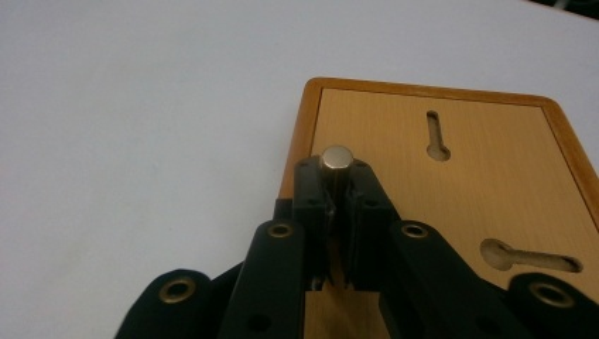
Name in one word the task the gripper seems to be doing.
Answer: grasping
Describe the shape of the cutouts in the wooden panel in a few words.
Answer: like keyholes
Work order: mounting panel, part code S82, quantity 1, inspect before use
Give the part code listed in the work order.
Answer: S82
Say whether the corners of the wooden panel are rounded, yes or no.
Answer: yes, they are
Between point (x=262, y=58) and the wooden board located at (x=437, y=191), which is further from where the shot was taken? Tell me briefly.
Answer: Point (x=262, y=58) is deeper.
